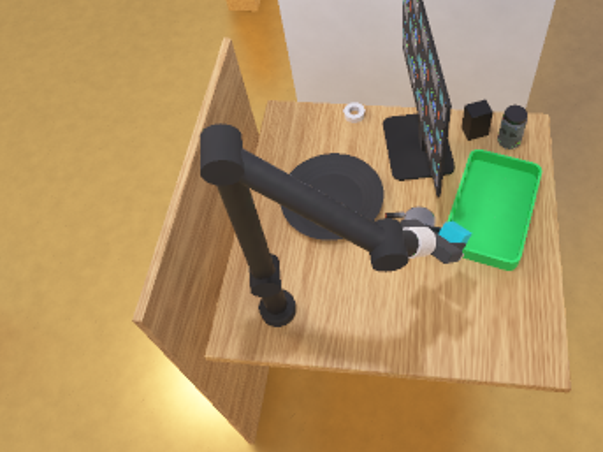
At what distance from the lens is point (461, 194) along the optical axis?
153.5 cm

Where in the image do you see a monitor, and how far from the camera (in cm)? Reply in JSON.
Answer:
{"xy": [428, 97], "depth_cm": 133.0}

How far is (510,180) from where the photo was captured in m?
1.538

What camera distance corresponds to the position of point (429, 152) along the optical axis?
1408mm

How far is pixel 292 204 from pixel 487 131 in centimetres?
86.6

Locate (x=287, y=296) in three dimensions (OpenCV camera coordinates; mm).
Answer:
(-28, 160, 1419)

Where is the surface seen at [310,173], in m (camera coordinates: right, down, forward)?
(0.027, -0.143, 1.620)

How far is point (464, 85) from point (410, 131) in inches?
20.05

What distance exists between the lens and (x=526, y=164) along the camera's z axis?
151.8 cm

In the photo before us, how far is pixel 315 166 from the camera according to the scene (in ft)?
5.334

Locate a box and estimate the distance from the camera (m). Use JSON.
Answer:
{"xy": [477, 120], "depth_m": 1.554}

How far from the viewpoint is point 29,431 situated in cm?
235.2

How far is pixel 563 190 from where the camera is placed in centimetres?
256.8

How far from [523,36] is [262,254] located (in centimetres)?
118.4

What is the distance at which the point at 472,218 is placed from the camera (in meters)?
1.495

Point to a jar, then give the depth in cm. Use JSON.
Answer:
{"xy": [512, 127], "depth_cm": 151.0}

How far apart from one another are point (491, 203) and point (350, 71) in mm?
797

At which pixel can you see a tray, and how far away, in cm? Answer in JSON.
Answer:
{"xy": [496, 206], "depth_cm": 150.3}
